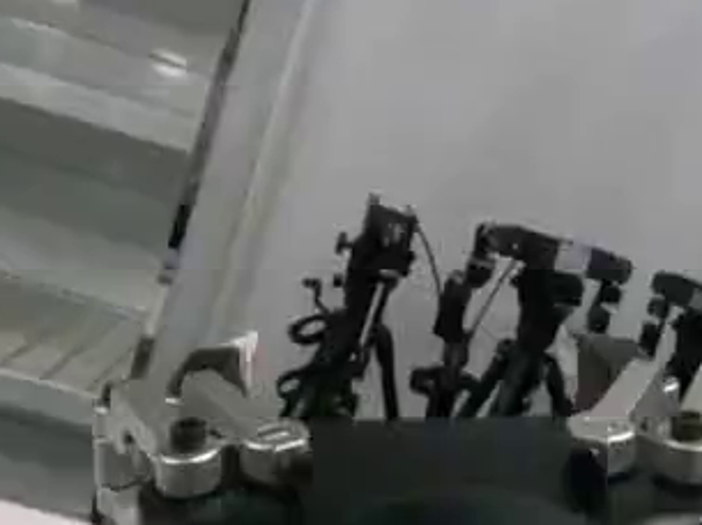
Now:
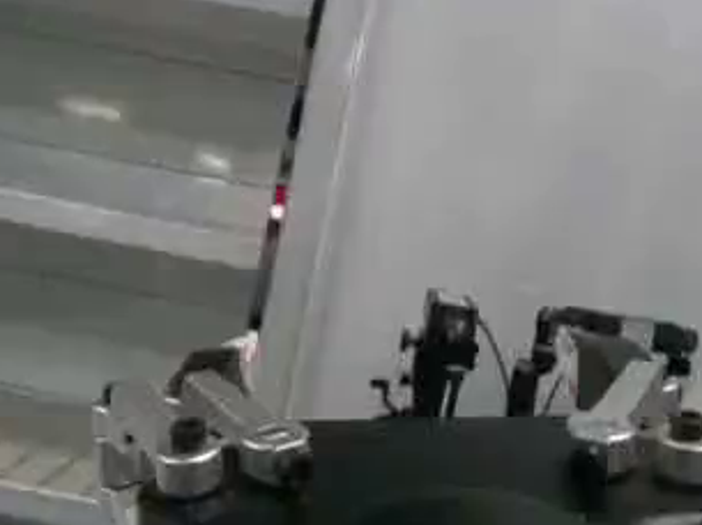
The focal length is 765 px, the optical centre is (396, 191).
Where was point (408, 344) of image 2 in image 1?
[344, 246]
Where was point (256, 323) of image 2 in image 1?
[185, 209]
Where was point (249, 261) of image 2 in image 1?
[187, 145]
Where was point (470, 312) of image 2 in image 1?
[409, 220]
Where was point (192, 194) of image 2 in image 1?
[136, 72]
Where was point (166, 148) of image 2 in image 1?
[110, 21]
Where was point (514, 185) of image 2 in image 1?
[469, 99]
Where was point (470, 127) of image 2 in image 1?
[431, 35]
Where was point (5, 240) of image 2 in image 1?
out of view
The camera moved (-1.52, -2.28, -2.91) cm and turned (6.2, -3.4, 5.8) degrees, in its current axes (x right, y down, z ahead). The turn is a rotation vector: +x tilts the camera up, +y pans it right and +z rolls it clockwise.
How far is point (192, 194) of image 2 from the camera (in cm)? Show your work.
In image 1: (136, 72)
Lens distortion: small
With the camera's turn undone = (136, 72) rotated by (-6.2, 3.4, -5.8) degrees = (182, 181)
Shift in y = 181 - 194 = -13 px
Pixels from centre = 181 - 191 = -10 px
Depth = (focal length * move down - pixels from centre * move ahead) / shift = (765 * (-2.28) - (-10) * (-2.91)) / (-13) = (-1744.2 - 29.1) / (-13) = -1773.3 / (-13) = 136.4 cm
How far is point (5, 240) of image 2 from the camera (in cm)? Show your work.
In image 1: out of view, so can't triangulate
Depth: about 135.6 cm
